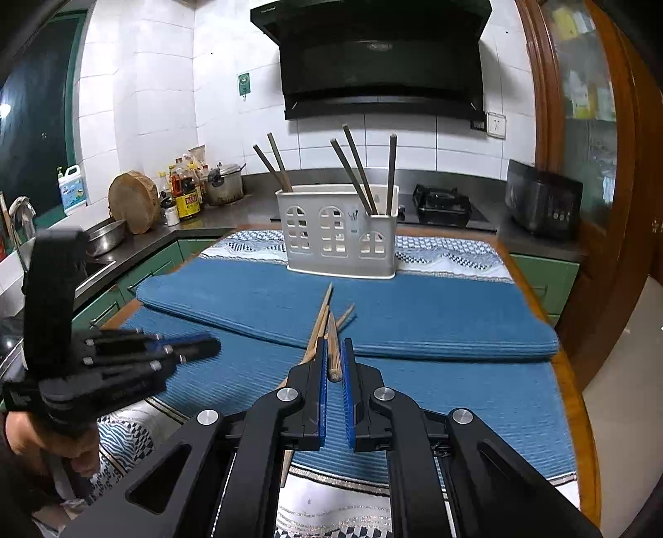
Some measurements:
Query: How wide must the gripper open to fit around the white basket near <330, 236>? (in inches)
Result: roughly 7.3 inches
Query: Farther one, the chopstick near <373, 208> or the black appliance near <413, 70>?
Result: the black appliance
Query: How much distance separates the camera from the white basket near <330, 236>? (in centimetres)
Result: roughly 39.5 centimetres
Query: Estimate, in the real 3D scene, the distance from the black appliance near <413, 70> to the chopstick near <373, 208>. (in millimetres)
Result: roughly 892 millimetres
